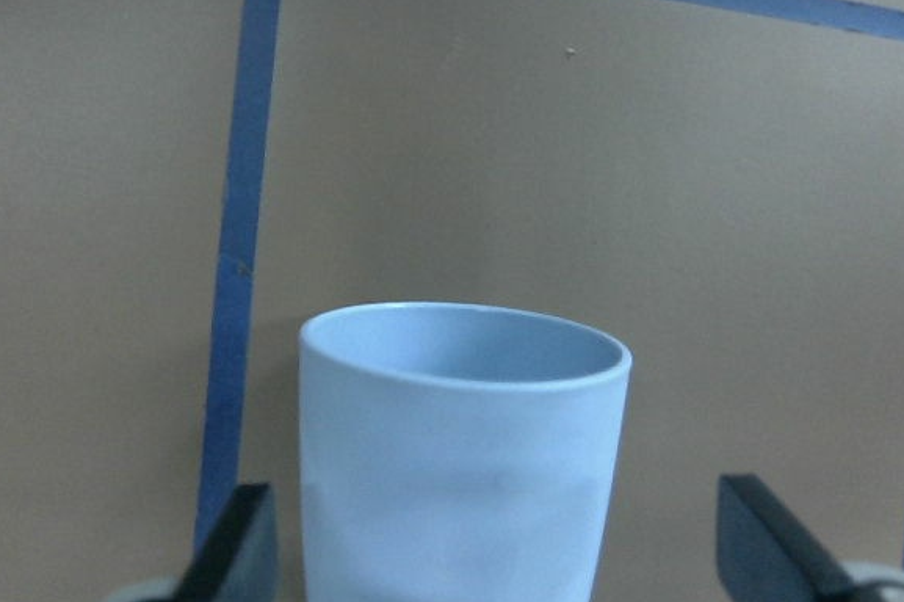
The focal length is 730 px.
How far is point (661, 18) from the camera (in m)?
0.229
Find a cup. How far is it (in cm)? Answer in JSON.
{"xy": [462, 424], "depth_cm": 14.9}
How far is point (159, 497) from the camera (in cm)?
19.8
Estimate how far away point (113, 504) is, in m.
0.196
